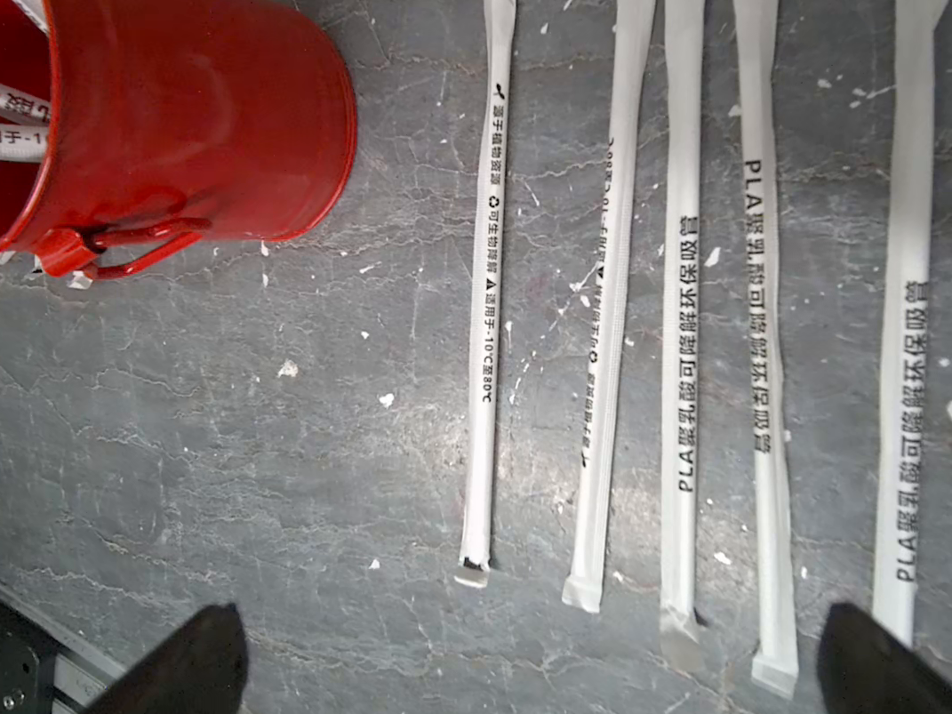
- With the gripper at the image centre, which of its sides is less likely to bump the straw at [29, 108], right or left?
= right
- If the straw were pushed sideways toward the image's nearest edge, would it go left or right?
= left
